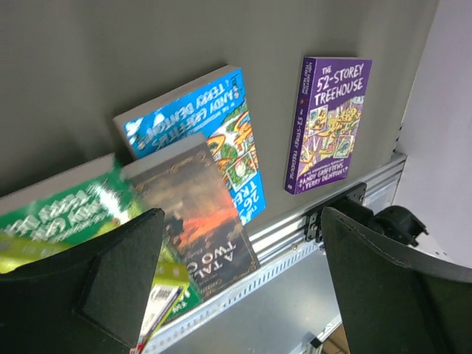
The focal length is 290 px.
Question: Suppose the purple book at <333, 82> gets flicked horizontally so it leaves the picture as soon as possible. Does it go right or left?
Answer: Right.

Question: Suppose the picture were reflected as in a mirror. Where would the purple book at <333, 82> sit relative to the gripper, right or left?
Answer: Left.

